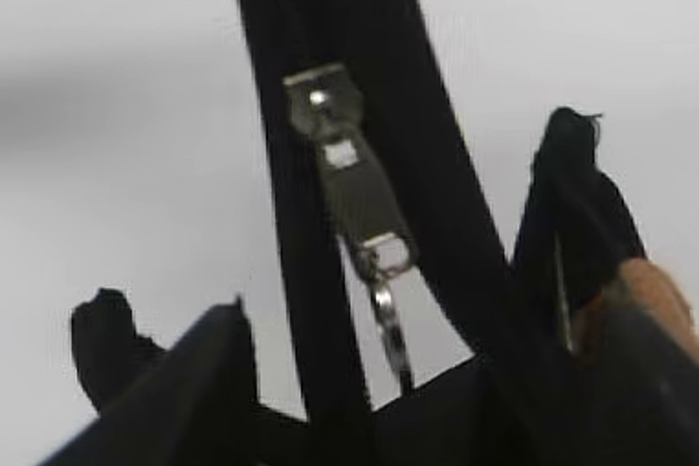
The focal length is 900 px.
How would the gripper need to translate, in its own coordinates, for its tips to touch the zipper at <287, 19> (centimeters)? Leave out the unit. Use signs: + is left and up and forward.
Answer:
1.8, 4.3, 2.2
